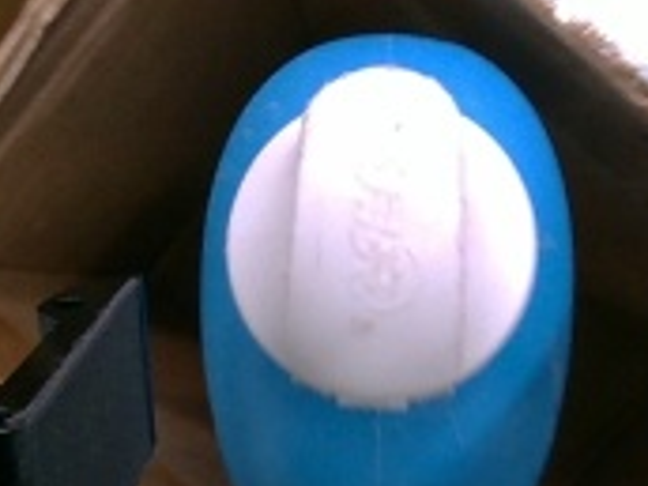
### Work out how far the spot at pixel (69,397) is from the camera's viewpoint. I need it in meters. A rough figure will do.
Maybe 0.08 m.

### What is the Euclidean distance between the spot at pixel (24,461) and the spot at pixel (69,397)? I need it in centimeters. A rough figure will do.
The distance is about 1 cm.

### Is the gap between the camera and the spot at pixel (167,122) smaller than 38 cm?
Yes.

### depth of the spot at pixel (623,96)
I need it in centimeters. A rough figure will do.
Estimated at 12 cm.

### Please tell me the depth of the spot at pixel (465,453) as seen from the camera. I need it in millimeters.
About 109 mm.

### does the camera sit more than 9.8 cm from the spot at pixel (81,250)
Yes.

